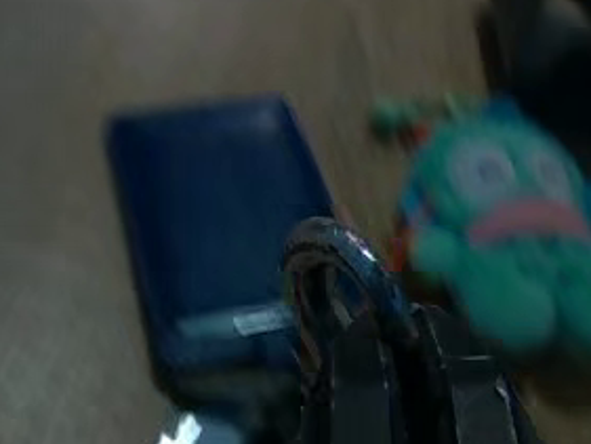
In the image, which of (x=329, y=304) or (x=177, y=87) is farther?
(x=177, y=87)

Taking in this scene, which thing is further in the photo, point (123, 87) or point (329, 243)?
point (123, 87)

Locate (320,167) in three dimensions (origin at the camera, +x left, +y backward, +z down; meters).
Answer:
(-0.011, -0.315, -0.021)

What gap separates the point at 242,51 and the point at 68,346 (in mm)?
147

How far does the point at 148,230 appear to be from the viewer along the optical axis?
267 mm

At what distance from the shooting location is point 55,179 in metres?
0.278

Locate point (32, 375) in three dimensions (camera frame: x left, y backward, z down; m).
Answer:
(0.073, -0.237, 0.043)

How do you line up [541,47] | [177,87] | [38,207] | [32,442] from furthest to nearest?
[541,47], [177,87], [38,207], [32,442]

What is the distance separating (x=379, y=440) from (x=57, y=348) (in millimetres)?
182

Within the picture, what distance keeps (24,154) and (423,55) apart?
182 millimetres

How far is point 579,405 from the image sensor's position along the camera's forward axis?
0.939 ft

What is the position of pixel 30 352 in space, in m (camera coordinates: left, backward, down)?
(0.075, -0.241, 0.037)

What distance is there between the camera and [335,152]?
1.056 ft

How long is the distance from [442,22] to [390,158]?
3.87 inches

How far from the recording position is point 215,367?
0.818 ft

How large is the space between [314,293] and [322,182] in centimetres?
17.6

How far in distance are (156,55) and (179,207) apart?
3.06 inches

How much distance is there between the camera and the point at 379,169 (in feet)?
1.066

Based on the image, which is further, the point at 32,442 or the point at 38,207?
the point at 38,207

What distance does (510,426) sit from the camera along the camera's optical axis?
7.9cm

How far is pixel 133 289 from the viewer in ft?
0.866

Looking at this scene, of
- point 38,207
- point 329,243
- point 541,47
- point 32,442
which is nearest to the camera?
point 329,243

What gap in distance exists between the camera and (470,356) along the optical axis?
0.088 metres
